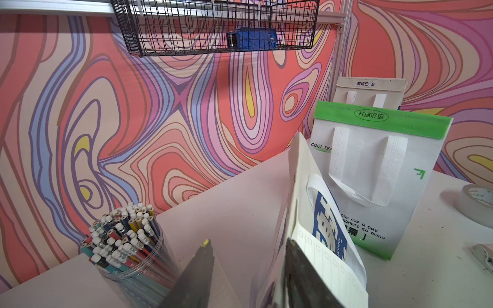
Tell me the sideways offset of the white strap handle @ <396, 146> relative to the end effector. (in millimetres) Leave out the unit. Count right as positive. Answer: 242
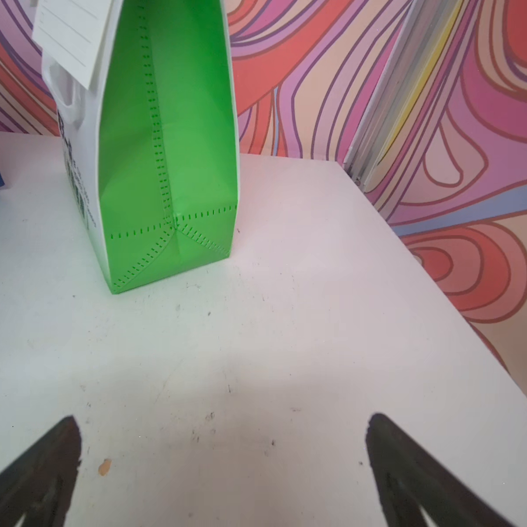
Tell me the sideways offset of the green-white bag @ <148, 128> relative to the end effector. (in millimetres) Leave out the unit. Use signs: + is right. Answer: -50
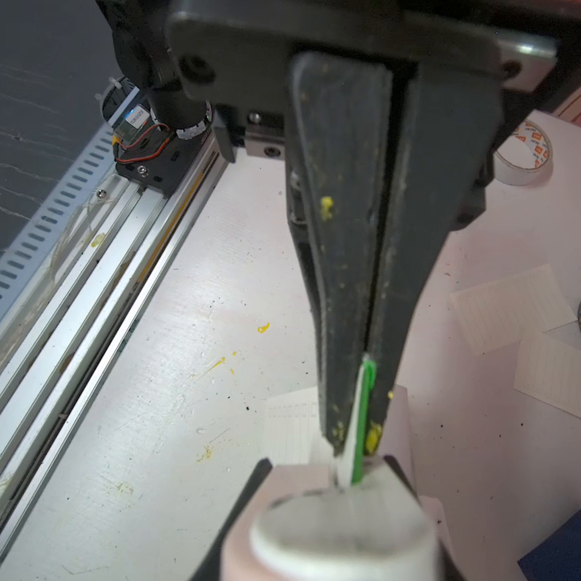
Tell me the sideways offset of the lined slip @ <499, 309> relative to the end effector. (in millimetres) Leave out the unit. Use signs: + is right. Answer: 195
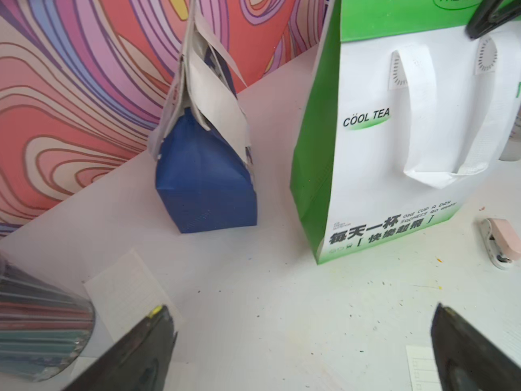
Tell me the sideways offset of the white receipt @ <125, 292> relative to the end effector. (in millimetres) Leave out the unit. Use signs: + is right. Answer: -233
